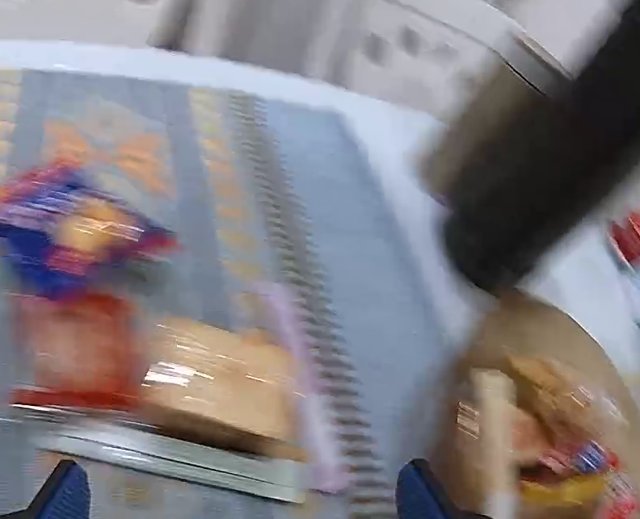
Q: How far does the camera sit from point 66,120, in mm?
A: 361 millimetres
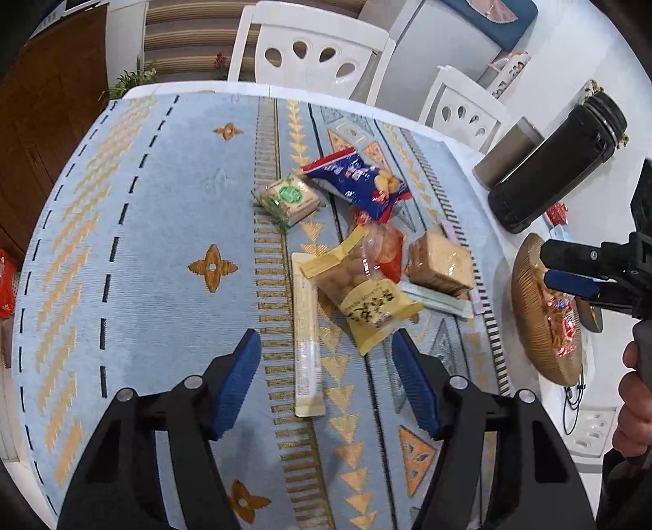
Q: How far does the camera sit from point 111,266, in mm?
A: 164 millimetres
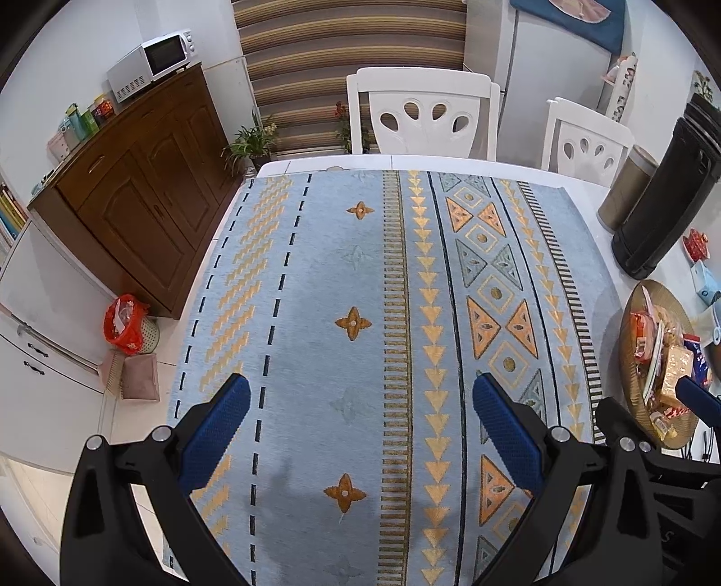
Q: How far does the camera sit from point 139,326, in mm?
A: 1010 millimetres
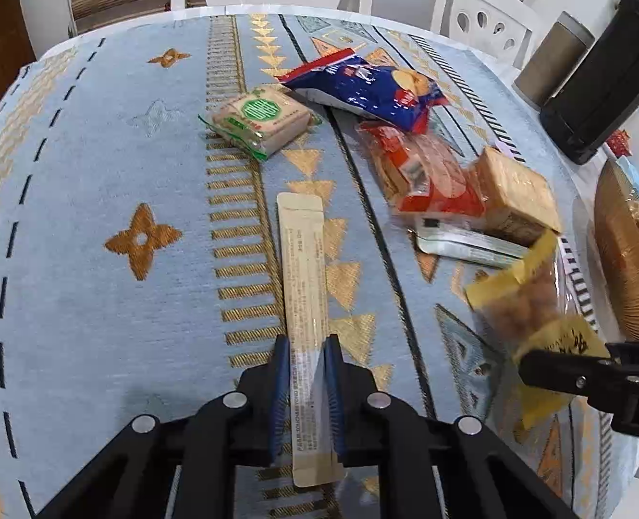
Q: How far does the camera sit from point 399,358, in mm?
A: 136 millimetres
